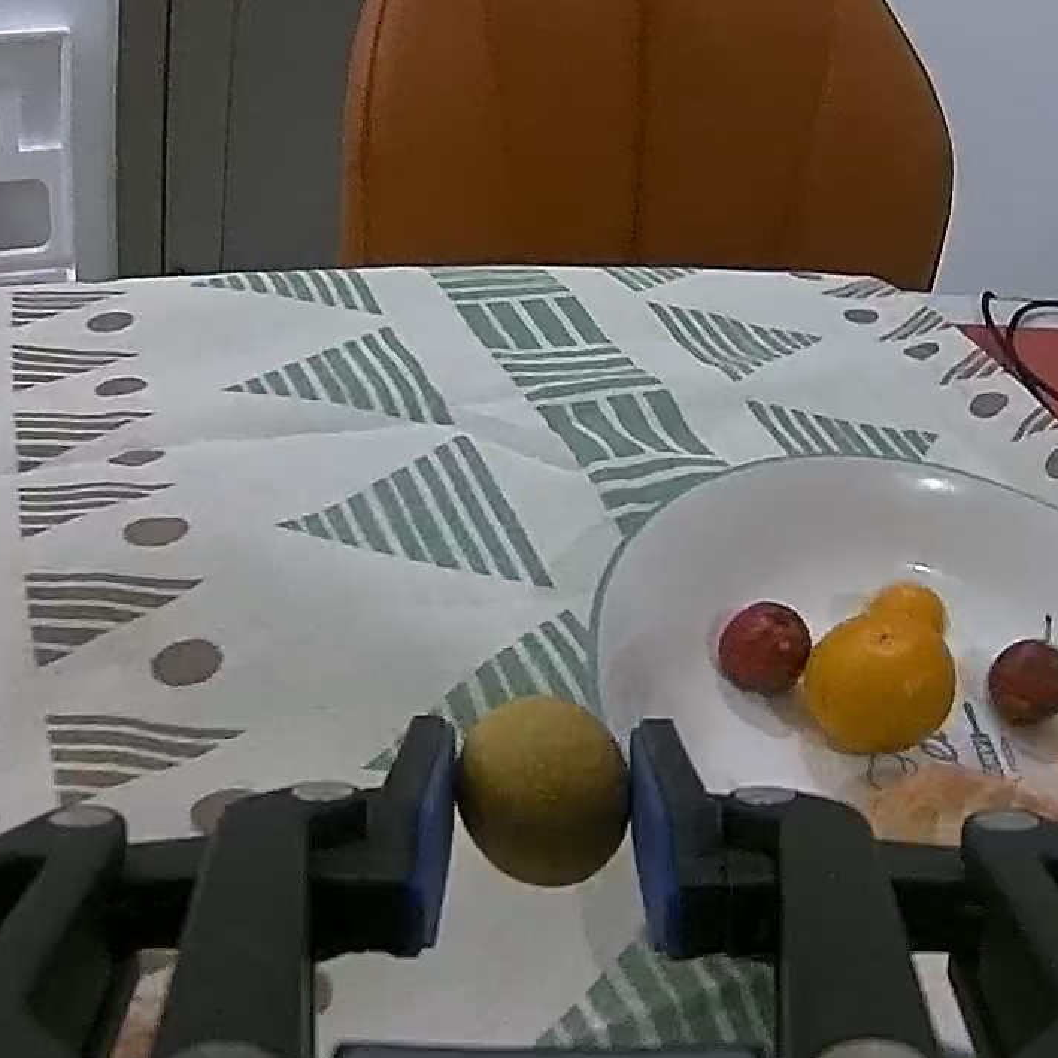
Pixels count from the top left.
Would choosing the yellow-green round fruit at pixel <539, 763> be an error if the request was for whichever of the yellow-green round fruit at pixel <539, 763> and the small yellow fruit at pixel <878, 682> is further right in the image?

yes

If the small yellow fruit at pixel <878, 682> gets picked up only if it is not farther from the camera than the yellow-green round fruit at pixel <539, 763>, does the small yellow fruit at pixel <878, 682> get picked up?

no

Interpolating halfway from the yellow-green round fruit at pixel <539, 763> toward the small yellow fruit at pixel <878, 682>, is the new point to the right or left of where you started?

right

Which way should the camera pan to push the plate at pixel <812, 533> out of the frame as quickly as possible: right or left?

left

